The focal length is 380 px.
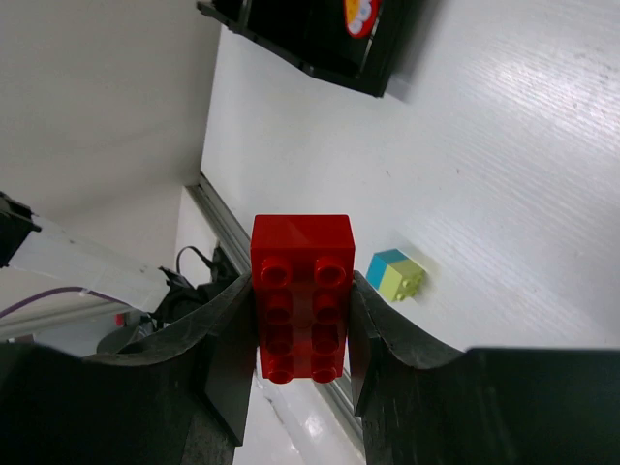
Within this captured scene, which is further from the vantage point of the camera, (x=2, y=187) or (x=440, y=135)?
(x=2, y=187)

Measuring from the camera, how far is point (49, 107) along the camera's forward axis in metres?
0.604

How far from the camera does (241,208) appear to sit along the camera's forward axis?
0.637 meters

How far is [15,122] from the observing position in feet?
1.936

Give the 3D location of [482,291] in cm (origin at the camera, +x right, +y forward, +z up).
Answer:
(13.6, 31.2, -5.1)

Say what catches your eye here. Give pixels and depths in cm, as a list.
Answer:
- teal-lime brick (395, 274): 34.5 cm
- red brick (302, 291): 12.2 cm

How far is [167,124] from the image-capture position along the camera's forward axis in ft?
2.375

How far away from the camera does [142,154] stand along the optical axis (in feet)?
2.410

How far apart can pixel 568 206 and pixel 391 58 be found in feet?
0.595

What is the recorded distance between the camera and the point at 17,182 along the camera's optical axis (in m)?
0.644

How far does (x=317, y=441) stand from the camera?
20.80 inches

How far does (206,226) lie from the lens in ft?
2.459

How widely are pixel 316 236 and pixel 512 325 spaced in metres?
0.245

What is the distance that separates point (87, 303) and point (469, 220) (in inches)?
33.51

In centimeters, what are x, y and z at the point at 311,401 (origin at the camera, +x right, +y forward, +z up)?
(-1.0, 52.7, -23.9)

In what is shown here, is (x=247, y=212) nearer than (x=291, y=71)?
No

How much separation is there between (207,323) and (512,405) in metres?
0.074

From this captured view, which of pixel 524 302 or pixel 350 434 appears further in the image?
pixel 350 434
